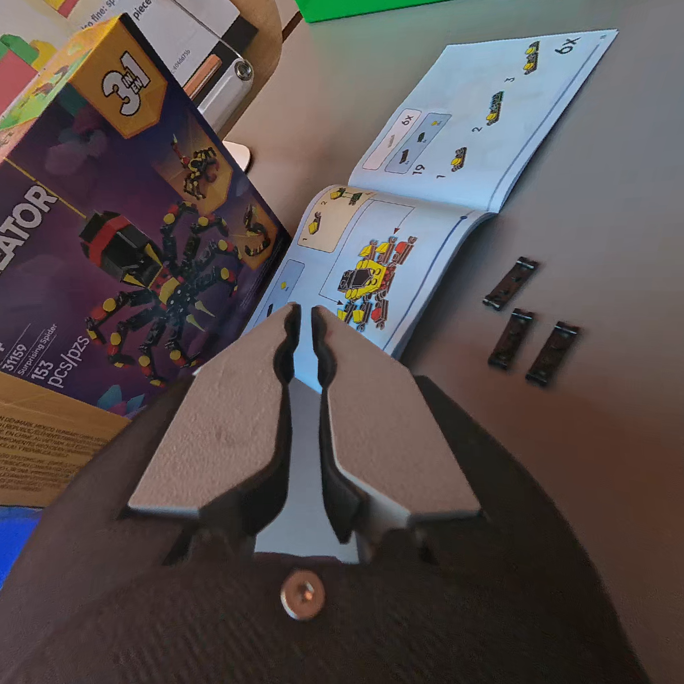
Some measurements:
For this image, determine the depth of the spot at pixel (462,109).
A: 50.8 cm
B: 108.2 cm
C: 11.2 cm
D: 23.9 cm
D
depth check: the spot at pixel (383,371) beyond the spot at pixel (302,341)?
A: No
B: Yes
A
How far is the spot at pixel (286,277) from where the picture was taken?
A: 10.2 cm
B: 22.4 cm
B
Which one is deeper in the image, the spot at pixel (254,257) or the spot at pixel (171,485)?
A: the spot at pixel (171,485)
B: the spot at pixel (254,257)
B
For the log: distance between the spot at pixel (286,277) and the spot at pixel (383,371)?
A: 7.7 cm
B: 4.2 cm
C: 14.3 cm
C
